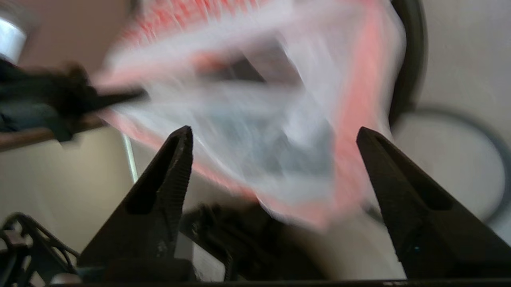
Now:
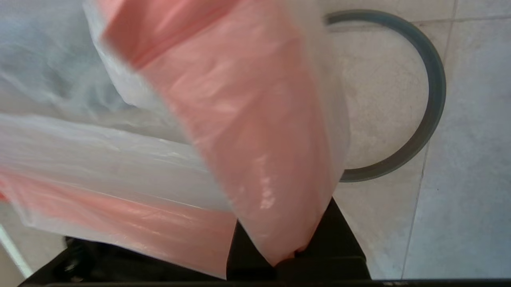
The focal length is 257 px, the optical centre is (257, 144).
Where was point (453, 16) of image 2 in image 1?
out of view
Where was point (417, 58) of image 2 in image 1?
[497, 179]
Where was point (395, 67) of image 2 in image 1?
[474, 179]
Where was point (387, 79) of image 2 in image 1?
[464, 186]
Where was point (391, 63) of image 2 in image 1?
[471, 176]
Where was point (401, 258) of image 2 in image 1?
out of view
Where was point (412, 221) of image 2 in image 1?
out of view
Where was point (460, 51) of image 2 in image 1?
out of view
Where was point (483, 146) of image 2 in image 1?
out of view
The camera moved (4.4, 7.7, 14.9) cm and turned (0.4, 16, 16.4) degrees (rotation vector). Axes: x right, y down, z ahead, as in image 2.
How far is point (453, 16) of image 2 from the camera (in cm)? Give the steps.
Same point in image 1: out of view, so can't triangulate
Depth by eye: about 29.4 cm
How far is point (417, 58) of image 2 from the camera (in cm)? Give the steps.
Same point in image 1: (497, 179)
Lens distortion: small
With the camera's turn undone = (497, 179) rotated by (-0.4, -16, -16.4) degrees = (389, 127)
Disparity in y = 127 - 58 = 69 px
Pixels from centre = 127 - 144 = -17 px
Depth = (focal length * move down - pixels from centre * move ahead) / disparity = (257 * 7.7 - (-17) * 14.9) / 69 = (1978.9 - (-253.3)) / 69 = 2232.2 / 69 = 32.4 cm
